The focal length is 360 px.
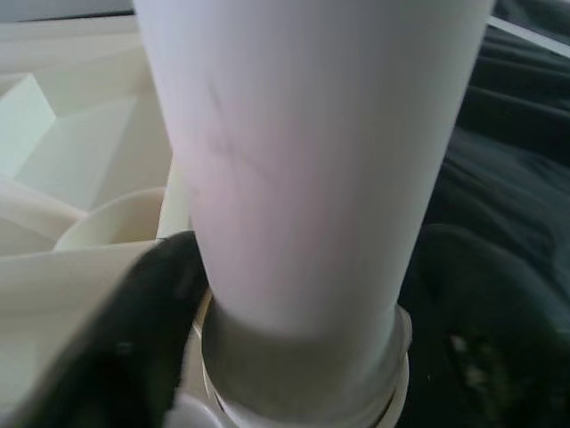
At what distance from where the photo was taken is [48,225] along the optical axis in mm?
182

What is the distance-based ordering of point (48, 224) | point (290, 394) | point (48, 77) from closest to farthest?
point (290, 394), point (48, 224), point (48, 77)

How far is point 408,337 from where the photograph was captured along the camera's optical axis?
7.4 centimetres

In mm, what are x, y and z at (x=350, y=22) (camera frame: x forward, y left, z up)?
(40, -7, 21)

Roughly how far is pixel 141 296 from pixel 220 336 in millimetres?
19

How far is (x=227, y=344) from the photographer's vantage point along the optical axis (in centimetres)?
7.3

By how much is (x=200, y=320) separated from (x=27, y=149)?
233 mm

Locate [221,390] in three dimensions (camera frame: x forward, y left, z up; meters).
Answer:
(0.080, 0.014, -0.040)

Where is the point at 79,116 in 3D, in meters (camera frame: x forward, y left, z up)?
(0.271, 0.154, 0.070)

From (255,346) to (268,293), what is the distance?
16 mm

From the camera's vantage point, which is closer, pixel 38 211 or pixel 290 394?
pixel 290 394

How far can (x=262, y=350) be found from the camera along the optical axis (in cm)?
6.8

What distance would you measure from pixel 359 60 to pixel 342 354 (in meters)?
0.050

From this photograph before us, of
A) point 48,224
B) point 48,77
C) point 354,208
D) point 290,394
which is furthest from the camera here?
point 48,77

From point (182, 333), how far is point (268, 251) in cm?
2.7

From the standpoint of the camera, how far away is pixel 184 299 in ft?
0.231

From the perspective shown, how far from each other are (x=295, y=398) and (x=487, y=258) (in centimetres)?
4.8

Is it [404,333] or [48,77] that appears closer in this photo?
[404,333]

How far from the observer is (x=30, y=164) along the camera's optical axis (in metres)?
0.231

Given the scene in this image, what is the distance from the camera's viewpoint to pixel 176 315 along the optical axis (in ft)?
0.221

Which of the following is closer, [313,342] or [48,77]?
[313,342]

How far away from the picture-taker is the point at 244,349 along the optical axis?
2.78 inches

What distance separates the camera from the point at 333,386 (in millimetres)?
69
